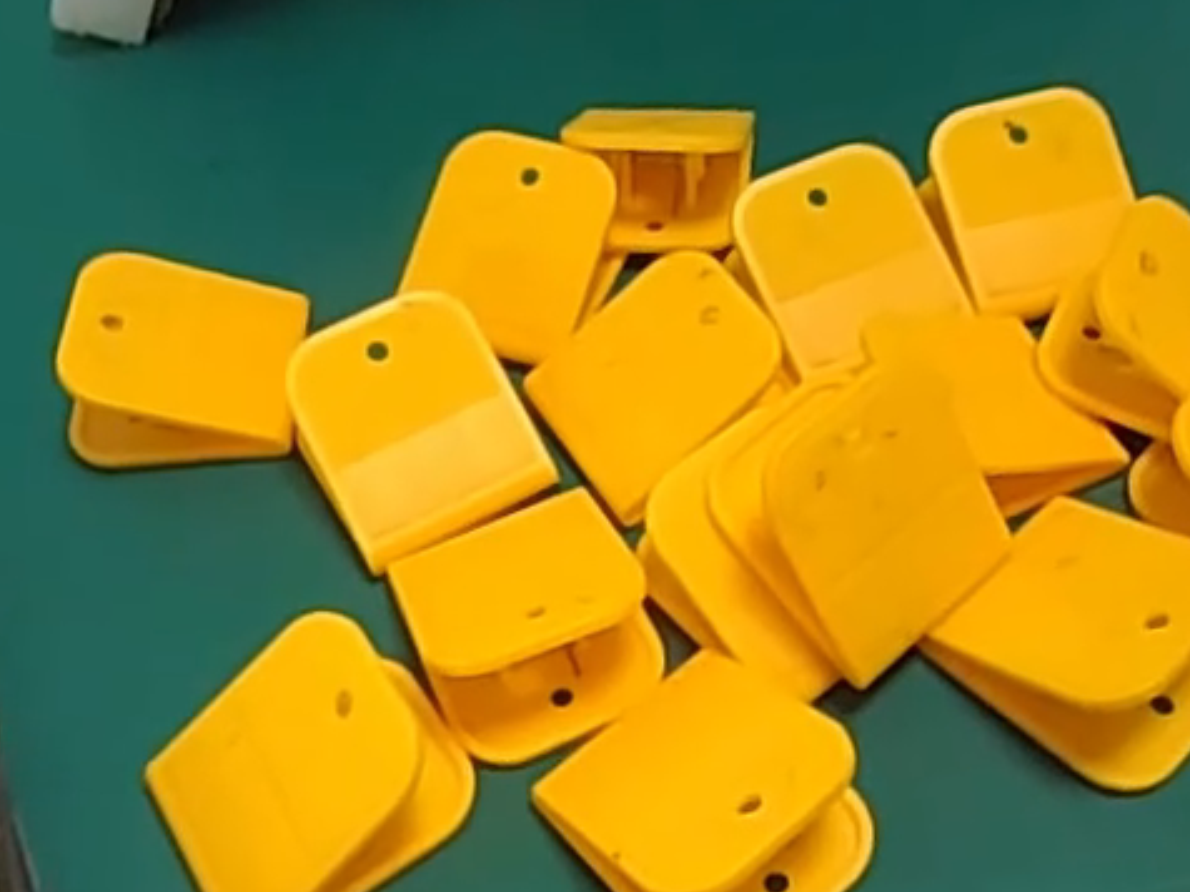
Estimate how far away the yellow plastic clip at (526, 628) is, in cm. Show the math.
Opposite edges: (422, 671), (644, 577)
Physical span: about 5.0 cm
Span in pixels = sqrt((644 - 422)^2 + (671 - 577)^2) = 241 px
Focal length: about 1540 px
Depth = focal length * physical span / span in pixels = 1540 * 5.0 / 241 = 32.0 cm
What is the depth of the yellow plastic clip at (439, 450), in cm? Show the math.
Opposite edges: (354, 315), (466, 530)
Physical span: about 5.5 cm
Span in pixels = sqrt((466 - 354)^2 + (530 - 315)^2) = 242 px
Depth = focal length * physical span / span in pixels = 1540 * 5.5 / 242 = 35.0 cm
